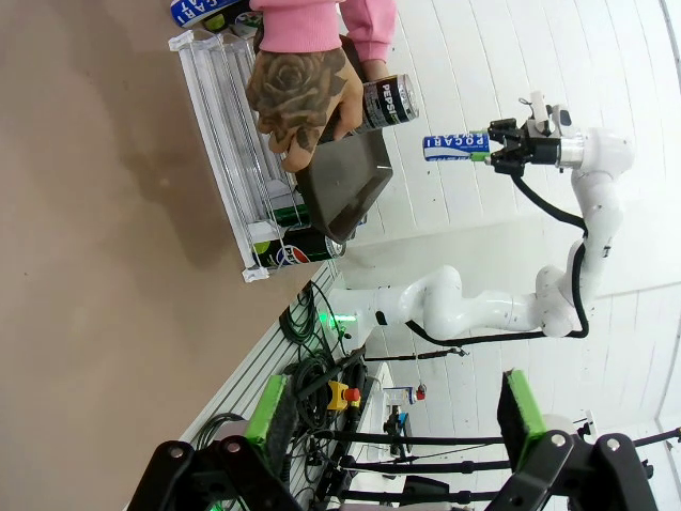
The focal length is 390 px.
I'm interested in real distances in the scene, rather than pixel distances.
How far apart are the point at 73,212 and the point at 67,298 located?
8.5 centimetres

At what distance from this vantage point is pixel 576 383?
2106 millimetres

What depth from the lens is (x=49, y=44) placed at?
0.275 m

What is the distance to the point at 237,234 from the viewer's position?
56.3cm

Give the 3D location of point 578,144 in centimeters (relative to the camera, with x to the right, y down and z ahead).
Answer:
(45.1, -21.1, 61.6)

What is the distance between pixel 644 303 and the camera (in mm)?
1790

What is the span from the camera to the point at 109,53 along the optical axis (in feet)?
1.159

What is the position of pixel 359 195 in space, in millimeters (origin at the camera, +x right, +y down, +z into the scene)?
(33, -104, 661)

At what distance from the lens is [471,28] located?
5.332 feet

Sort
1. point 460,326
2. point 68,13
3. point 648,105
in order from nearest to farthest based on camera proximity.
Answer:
point 68,13 → point 460,326 → point 648,105

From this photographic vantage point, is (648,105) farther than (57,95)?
Yes

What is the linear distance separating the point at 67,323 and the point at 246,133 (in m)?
0.419

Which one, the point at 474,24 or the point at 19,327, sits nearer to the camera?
the point at 19,327

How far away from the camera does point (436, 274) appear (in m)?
1.045

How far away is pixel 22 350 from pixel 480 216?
6.521 feet

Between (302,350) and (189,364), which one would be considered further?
(302,350)

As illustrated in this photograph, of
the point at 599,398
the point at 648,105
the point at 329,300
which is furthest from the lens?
the point at 599,398

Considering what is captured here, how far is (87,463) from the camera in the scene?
278 millimetres

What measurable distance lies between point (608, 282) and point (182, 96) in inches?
88.20

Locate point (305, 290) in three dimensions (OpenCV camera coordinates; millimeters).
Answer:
(-95, 93, 1036)

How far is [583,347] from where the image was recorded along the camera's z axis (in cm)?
201.5

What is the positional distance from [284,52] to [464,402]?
8.422ft

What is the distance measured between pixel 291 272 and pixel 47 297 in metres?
0.462
